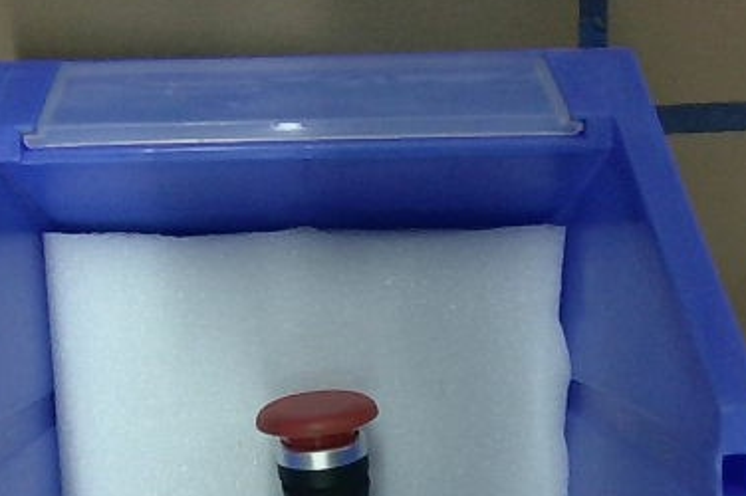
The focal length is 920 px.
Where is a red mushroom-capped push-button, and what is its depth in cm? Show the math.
Pixel: (312, 419)
Edges: (261, 428), (377, 412)
Size in pixels = sqrt((377 - 261)**2 + (428 - 412)**2) = 117 px
Real size ~ 3.7 cm
Depth = focal length * real size / size in pixels = 920 * 3.7 / 117 = 29.1 cm
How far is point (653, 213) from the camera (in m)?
0.243
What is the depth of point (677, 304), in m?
0.229
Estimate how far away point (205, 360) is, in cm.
30.8
